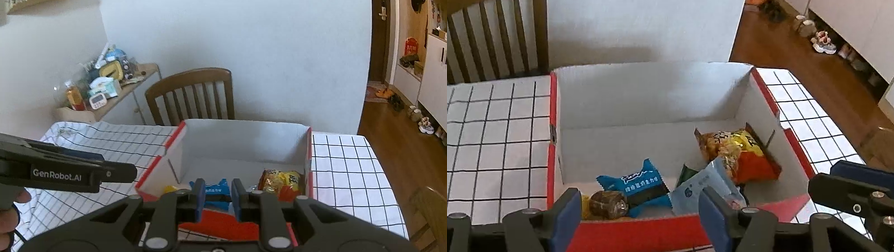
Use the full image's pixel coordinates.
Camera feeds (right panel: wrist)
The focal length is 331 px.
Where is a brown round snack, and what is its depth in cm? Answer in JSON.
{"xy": [608, 204], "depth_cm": 33.8}
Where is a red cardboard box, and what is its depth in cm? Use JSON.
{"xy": [631, 235], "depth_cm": 29.5}
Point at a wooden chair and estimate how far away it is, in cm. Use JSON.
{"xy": [479, 27], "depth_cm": 90.9}
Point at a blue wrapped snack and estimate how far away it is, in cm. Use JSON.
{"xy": [633, 182], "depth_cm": 37.2}
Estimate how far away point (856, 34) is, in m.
1.906
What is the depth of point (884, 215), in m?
0.115
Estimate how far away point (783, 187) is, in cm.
37.8
